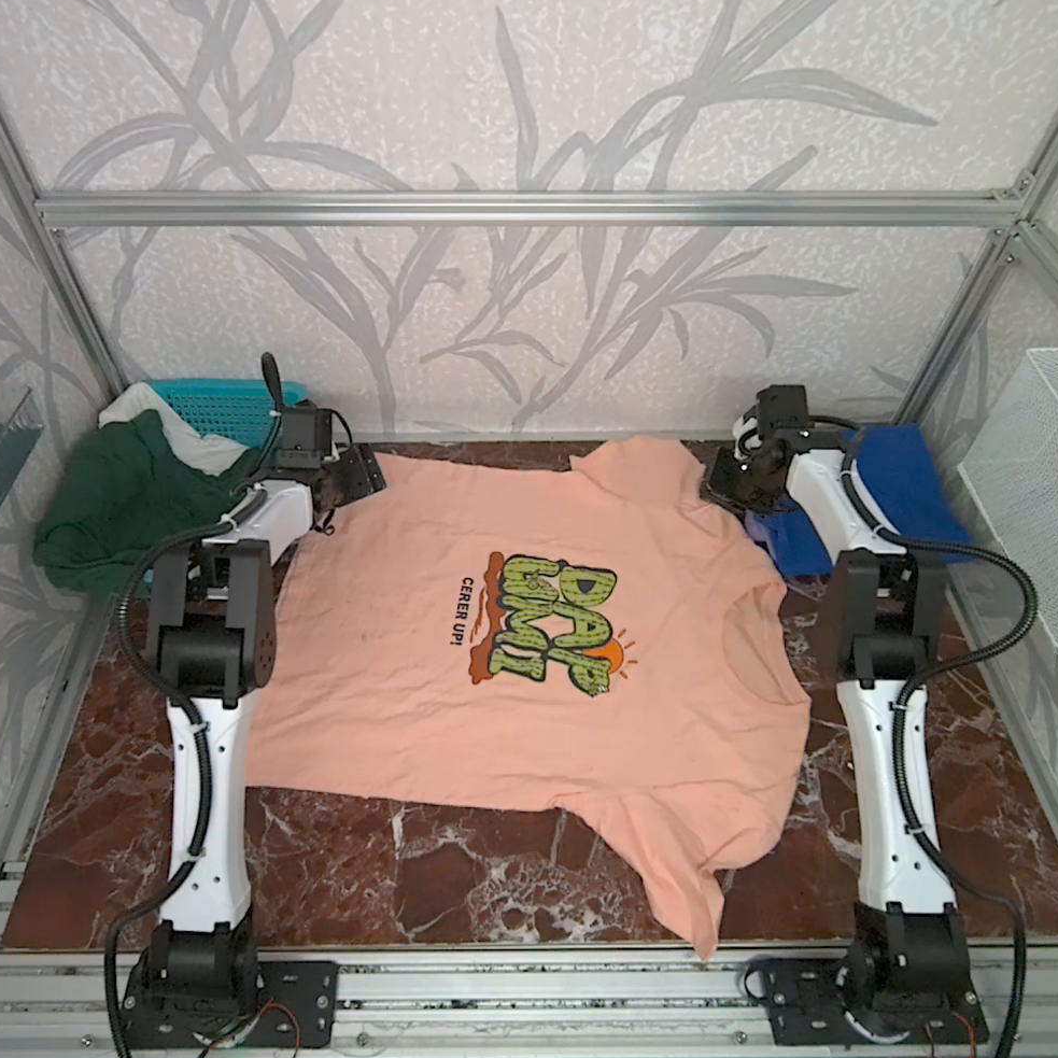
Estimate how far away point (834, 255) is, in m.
1.06
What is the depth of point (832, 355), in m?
1.18
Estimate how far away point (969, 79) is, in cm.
88.3
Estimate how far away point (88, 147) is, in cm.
93.1
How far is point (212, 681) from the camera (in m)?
0.66
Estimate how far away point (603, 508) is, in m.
1.15
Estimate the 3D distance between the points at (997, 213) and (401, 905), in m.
1.06
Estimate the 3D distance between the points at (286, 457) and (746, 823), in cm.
65.7
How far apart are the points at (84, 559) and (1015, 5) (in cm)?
120.6
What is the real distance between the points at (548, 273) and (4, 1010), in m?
1.02
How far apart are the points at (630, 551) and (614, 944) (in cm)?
49.4
